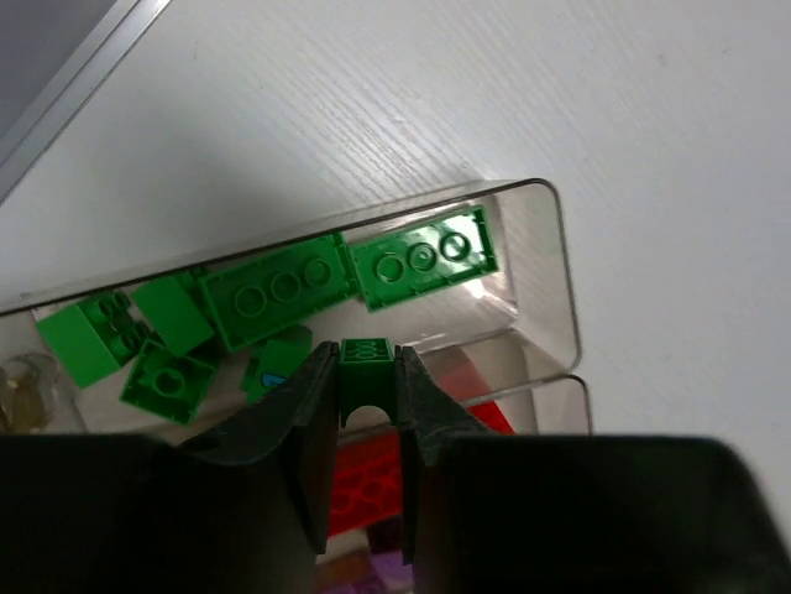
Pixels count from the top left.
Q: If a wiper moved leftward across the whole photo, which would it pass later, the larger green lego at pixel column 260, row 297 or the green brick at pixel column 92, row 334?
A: the green brick
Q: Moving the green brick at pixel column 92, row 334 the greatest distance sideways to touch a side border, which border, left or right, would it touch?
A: right
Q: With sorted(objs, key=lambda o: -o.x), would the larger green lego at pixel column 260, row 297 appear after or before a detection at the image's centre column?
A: after
